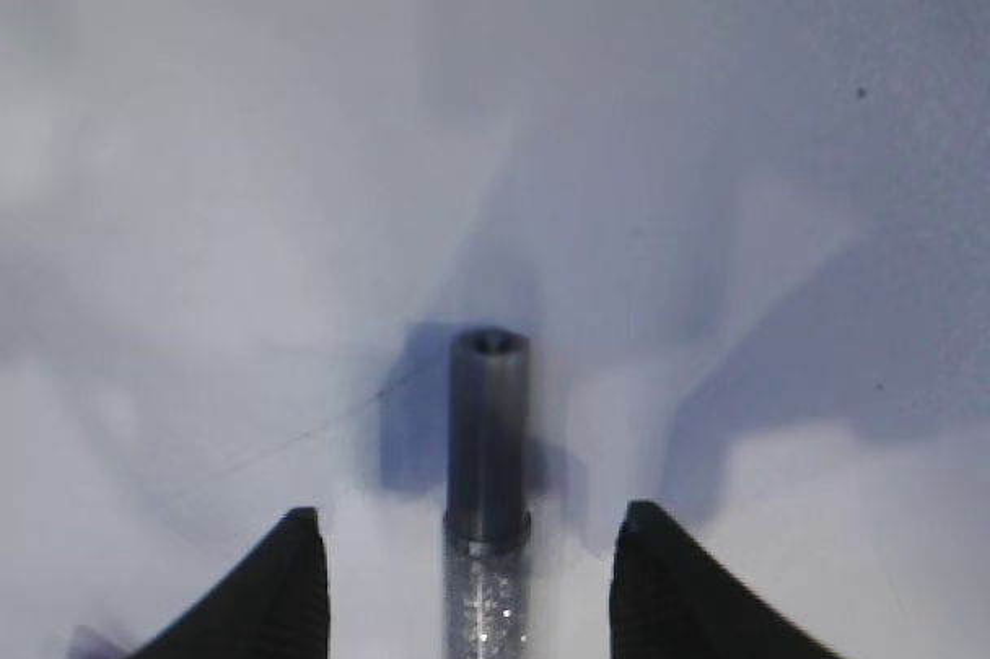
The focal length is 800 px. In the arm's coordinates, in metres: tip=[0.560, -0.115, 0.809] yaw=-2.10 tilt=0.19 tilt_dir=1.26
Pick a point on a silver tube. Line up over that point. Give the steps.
Silver tube: at (486, 568)
Where the gripper would land: (464, 527)
Error right in the picture ≈ 0.004 m
Error up in the picture ≈ -0.005 m
Picture right, in the arm's axes = (cos(yaw), sin(yaw)) = (cos(-2.10), sin(-2.10)) = (-0.505, -0.863)
Picture up, in the arm's axes = (-sin(yaw), cos(yaw)) = (0.863, -0.505)
Move = error right × picture right + error up × picture up = 0.004 × (-0.505, -0.863) + (-0.005) × (0.863, -0.505) = (-0.006, -0.001) m
New position = tip + move = (0.560, -0.115) + (-0.006, -0.001) = (0.554, -0.116) m
Length of the move = √((-0.006)² + (-0.001)²) = 0.006 m
Lined up before the move (within 0.02 m)? 0.006 < 0.02, so yes
